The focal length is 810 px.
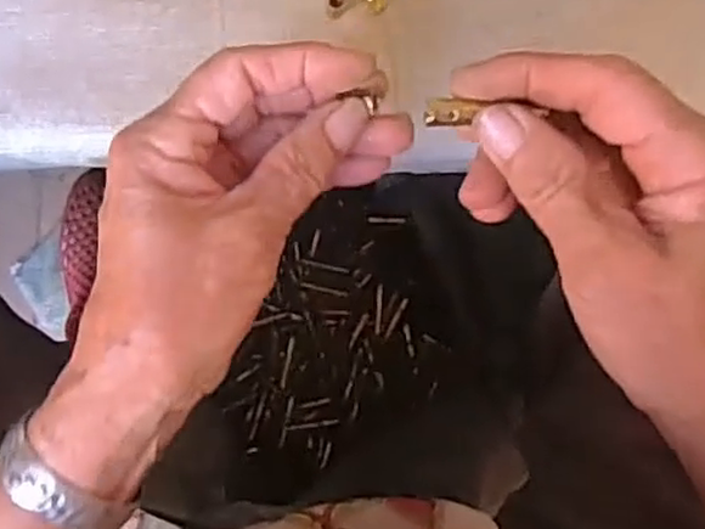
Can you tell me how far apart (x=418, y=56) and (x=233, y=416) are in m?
0.363

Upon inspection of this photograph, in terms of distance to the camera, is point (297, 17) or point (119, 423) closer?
point (119, 423)

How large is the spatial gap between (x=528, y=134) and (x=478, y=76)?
0.081 feet

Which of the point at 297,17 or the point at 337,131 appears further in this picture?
the point at 297,17

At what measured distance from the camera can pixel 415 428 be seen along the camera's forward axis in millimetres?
555

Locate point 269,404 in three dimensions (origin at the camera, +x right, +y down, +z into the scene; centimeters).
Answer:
(-6.9, 11.0, 65.3)

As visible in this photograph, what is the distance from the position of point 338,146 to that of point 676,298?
0.362 ft

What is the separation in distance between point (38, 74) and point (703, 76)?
0.301 m

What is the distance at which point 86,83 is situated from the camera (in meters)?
0.367

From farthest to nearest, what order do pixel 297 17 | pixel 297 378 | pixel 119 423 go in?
pixel 297 378, pixel 297 17, pixel 119 423

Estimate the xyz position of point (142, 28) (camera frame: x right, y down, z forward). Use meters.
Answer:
(-0.101, -0.114, 0.375)

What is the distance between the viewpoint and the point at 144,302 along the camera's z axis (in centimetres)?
25.2

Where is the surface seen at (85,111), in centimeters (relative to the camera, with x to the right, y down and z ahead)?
(-12.6, -7.2, 36.5)

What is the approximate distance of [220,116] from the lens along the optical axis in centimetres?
26.8

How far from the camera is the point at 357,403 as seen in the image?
0.654 meters

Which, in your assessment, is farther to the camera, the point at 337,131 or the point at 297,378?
the point at 297,378

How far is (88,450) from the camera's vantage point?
0.840 feet

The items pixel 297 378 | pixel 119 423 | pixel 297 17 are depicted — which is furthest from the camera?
pixel 297 378

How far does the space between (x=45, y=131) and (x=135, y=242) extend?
5.42 inches

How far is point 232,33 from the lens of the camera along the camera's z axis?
38.2 cm

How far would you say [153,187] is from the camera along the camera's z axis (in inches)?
10.08

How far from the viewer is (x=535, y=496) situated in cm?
45.3

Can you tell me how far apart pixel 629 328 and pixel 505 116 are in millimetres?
74
